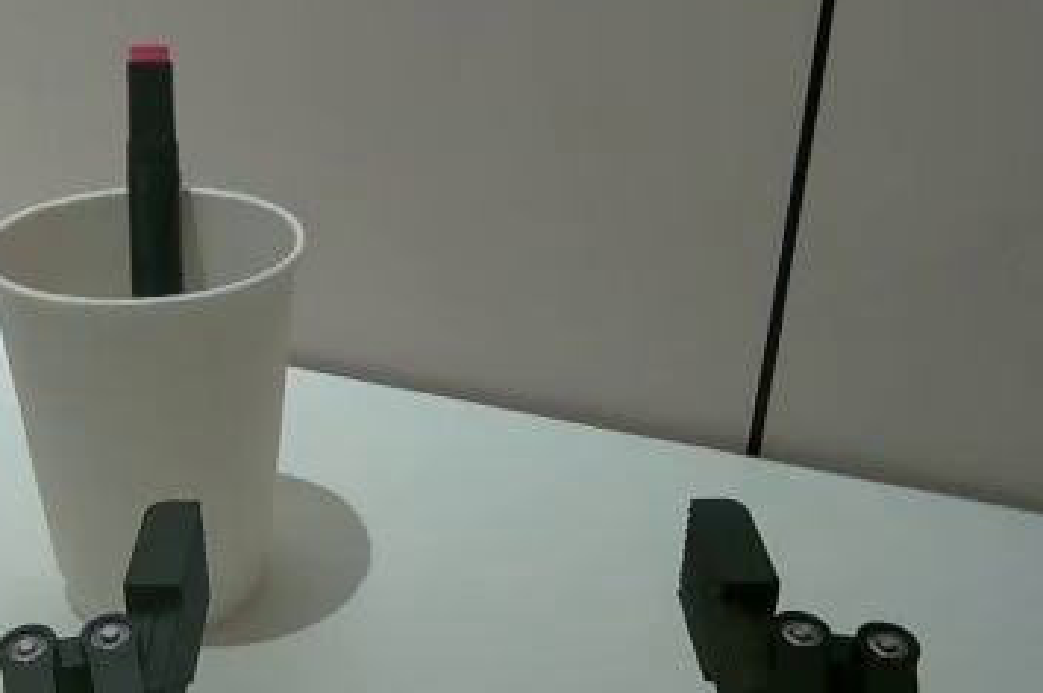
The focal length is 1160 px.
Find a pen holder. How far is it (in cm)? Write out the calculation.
Pixel: (148, 397)
Edge pixels: (18, 396), (279, 408)
Span in the image = √((279 - 18)² + (408 - 396)²) = 261 px
Physical span ≈ 6.9 cm
Depth = focal length · physical span / span in the image = 1160 · 6.9 / 261 = 30.7 cm
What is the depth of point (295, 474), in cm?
41.6
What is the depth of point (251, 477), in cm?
32.4
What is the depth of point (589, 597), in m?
0.353
